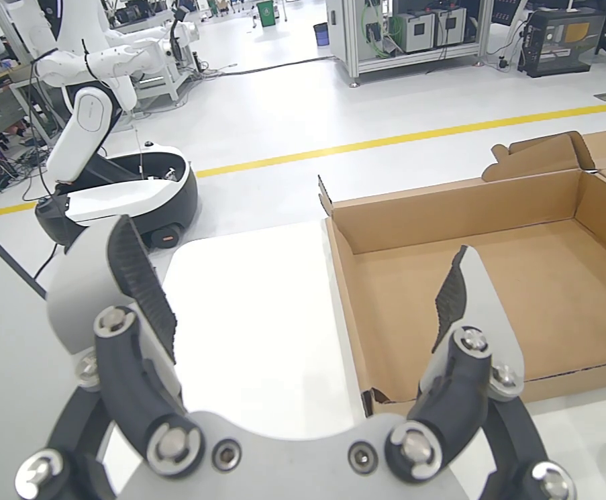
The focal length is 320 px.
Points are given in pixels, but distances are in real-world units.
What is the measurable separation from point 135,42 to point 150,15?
3.031 metres

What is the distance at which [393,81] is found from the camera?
2763 millimetres

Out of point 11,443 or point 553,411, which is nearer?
point 553,411

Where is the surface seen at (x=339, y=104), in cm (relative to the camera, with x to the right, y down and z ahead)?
(30.6, -119.9, 257.9)

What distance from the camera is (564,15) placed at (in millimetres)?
2346

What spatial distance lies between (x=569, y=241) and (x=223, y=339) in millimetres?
424

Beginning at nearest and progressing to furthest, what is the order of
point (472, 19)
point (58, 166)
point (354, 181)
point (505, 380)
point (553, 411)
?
point (505, 380)
point (553, 411)
point (58, 166)
point (354, 181)
point (472, 19)

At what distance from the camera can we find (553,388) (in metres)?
0.248

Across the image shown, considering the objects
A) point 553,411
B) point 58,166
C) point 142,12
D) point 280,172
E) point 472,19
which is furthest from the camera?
point 142,12

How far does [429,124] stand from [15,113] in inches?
164.88

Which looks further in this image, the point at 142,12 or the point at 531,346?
the point at 142,12

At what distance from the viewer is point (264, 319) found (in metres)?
0.381

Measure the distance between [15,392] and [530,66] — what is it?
3.554 metres

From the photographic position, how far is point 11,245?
74.42 inches

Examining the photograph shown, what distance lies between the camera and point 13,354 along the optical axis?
0.452 m

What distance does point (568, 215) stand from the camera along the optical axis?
401mm

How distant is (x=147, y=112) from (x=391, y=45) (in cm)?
254.1

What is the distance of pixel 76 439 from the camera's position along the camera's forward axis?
7.1 centimetres

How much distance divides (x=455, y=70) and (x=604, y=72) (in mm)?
1129

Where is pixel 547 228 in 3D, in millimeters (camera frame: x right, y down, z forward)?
(306, -27, 399)

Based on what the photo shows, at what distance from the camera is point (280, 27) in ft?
15.536

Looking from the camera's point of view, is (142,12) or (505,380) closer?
(505,380)

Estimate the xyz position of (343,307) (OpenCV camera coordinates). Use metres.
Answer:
(0.036, 0.050, 0.286)
